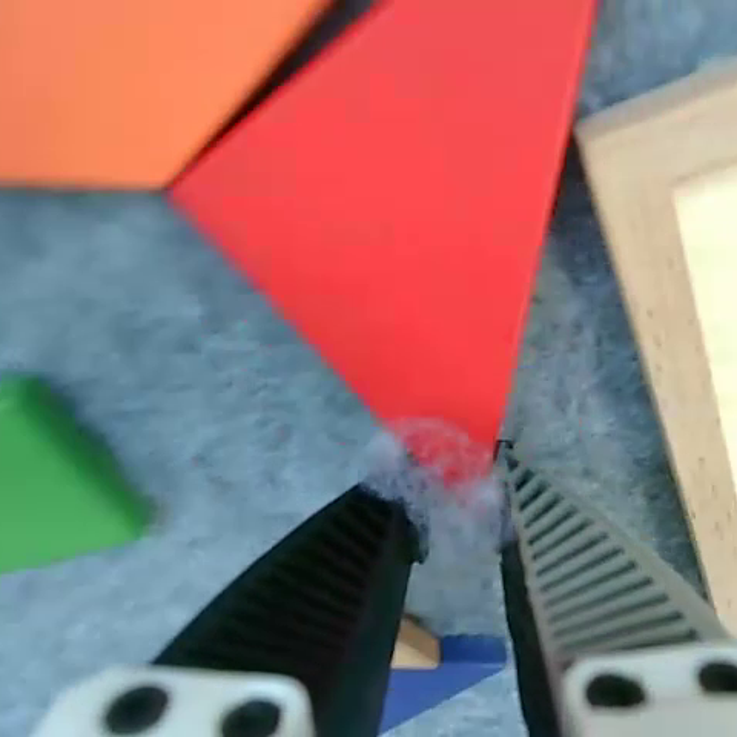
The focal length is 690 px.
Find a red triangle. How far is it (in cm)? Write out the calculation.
Location: (390, 217)
Opposite edges: (203, 152), (546, 233)
Size in pixels = √((546 − 203)² + (233 − 152)²) = 352 px
Real size ≈ 4.4 cm
Distance from the camera = focal length × real size / size in pixels = 690 × 4.4 / 352 = 8.6 cm
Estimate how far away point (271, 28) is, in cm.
7.5
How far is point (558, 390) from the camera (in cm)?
12.0
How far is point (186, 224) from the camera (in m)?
0.098
